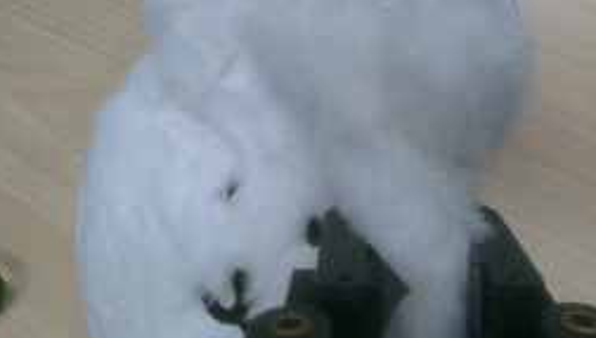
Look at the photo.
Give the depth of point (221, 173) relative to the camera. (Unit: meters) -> The depth is 0.113 m.
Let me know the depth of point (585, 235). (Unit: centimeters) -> It's roughly 23.5 cm from the lens.
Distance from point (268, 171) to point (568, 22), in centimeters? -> approx 25.9 cm
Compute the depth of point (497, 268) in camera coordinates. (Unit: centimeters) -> Depth: 7.3 cm.
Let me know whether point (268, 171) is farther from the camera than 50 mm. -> Yes.
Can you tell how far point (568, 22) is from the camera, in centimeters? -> That's 28.8 cm.
